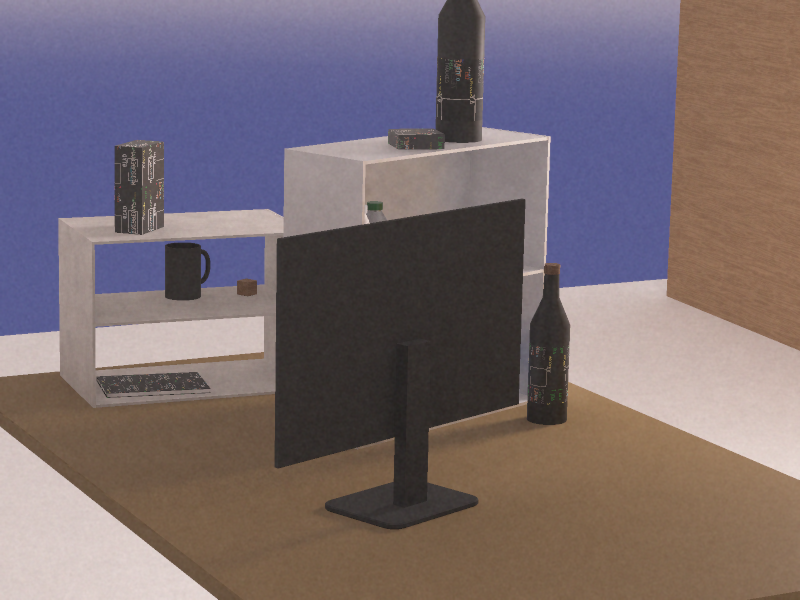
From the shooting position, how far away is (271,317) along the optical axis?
15.011 ft

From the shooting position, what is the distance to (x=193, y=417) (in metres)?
4.182

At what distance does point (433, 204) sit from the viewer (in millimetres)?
4335

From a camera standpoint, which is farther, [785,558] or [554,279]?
[554,279]

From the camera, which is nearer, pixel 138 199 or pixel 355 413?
pixel 355 413

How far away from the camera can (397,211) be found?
4261 mm

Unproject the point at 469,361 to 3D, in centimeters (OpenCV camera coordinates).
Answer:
(11.6, 10.3, 372.3)

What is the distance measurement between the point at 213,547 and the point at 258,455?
0.523 meters

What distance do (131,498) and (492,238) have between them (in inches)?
29.09

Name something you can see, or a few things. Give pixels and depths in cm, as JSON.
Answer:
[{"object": "box", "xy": [416, 139], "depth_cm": 403.8}, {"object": "book", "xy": [152, 384], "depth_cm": 436.4}]

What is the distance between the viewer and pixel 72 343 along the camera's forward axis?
4.363 meters

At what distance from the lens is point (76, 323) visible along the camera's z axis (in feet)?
14.179

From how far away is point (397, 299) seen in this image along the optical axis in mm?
3564

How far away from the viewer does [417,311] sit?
3.605 m

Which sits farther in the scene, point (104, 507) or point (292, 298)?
point (104, 507)

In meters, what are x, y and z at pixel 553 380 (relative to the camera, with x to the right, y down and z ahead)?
(0.288, 0.151, 4.166)

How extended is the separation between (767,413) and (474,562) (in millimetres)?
4495

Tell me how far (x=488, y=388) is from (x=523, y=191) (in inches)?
25.87
